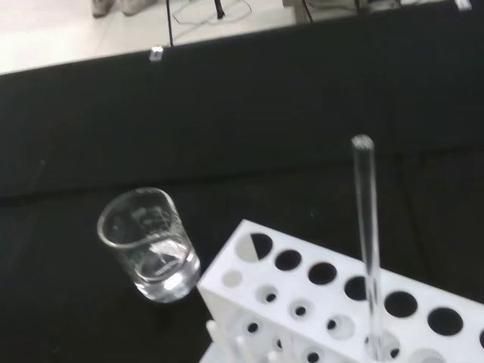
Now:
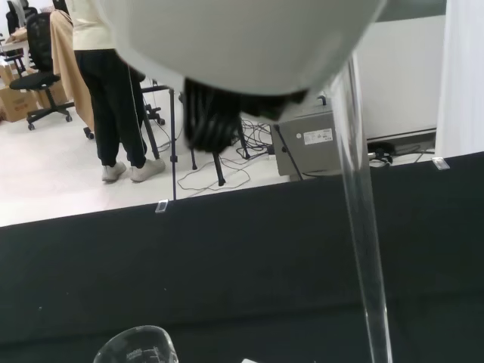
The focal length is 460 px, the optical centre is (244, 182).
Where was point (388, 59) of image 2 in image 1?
out of view
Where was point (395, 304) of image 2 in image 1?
[394, 161]
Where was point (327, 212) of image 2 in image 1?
[333, 62]
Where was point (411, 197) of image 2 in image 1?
[424, 43]
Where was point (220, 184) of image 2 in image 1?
[219, 17]
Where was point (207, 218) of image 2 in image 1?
[205, 68]
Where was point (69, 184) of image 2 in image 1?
[57, 19]
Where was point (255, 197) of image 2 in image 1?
[255, 44]
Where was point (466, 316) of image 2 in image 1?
[464, 173]
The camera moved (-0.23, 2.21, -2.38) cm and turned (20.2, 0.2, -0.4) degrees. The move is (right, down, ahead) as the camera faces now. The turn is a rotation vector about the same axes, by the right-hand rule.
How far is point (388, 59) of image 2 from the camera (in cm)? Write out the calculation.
Same point in image 1: out of view, so can't triangulate
Depth by eye: about 231.5 cm
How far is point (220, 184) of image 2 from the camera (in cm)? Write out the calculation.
Same point in image 1: (219, 17)
Lens distortion: small
With the camera's turn undone = (219, 17) rotated by (-20.2, -0.2, 0.4) degrees = (219, 186)
Shift in y = 186 - 184 = 2 px, too small to triangulate
Depth by eye: about 264.9 cm
